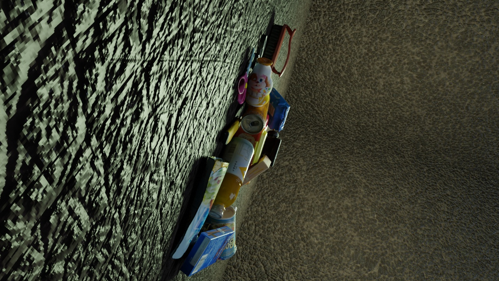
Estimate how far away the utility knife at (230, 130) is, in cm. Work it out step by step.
Opposite edges: (239, 118), (223, 143)
Physical size across the view ≈ 6.9 cm
Size in pixels = √((239 − 223)² + (143 − 118)²) = 30 px
Focal length ≈ 360 px
Distance from the camera = focal length × physical size ÷ size in pixels = 360 × 6.9 ÷ 30 = 82.8 cm
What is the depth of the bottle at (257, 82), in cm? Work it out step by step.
Opposite edges: (263, 57), (257, 106)
Physical size across the view ≈ 11.3 cm
Size in pixels = √((263 − 257)² + (106 − 57)²) = 49 px
Distance from the camera = focal length × physical size ÷ size in pixels = 360 × 11.3 ÷ 49 = 83.0 cm
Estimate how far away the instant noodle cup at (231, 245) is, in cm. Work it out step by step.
Opposite edges: (226, 207), (225, 259)
Physical size across the view ≈ 12.7 cm
Size in pixels = √((226 − 225)² + (259 − 207)²) = 52 px
Distance from the camera = focal length × physical size ÷ size in pixels = 360 × 12.7 ÷ 52 = 87.9 cm
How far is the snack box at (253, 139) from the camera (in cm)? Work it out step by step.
Opposite edges: (266, 127), (250, 165)
Physical size across the view ≈ 10.6 cm
Size in pixels = √((266 − 250)² + (165 − 127)²) = 41 px
Distance from the camera = focal length × physical size ÷ size in pixels = 360 × 10.6 ÷ 41 = 93.1 cm
